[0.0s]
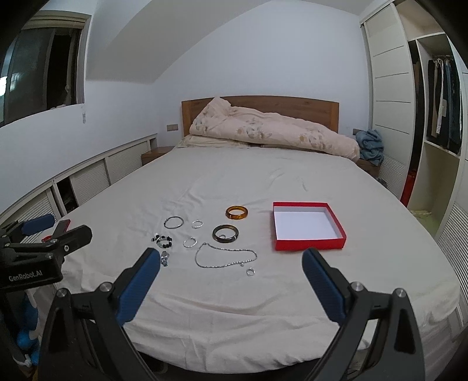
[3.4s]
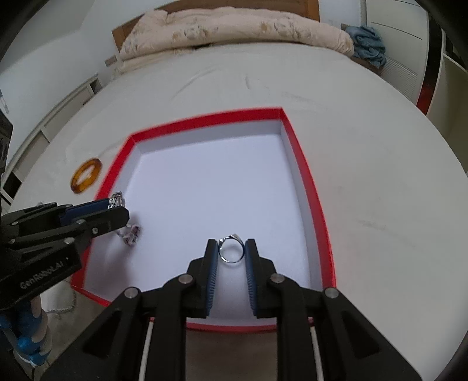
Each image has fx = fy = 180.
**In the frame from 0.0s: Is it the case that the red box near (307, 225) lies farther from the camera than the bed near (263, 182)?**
No

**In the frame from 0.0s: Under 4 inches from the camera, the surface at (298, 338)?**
No

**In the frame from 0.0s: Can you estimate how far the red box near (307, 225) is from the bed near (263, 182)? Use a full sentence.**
The straight-line distance between the bed near (263, 182) and the red box near (307, 225) is 15.2 inches.

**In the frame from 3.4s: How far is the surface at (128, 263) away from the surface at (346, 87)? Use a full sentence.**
The straight-line distance between the surface at (128, 263) and the surface at (346, 87) is 20.8 inches.

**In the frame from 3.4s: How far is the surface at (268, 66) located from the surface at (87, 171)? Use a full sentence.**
The segment joining the surface at (268, 66) and the surface at (87, 171) has a length of 21.0 inches.

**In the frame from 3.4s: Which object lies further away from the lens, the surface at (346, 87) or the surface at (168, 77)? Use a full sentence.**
Comparing the surface at (168, 77) and the surface at (346, 87), the more distant object is the surface at (168, 77).

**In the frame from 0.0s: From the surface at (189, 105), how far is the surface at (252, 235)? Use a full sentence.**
The distance of the surface at (189, 105) from the surface at (252, 235) is about 76.6 inches.

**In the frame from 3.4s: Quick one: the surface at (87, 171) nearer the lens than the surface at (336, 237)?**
No

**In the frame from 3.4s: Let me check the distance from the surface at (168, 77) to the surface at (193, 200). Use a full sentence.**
distance from the surface at (168, 77) to the surface at (193, 200) is roughly 21.9 inches

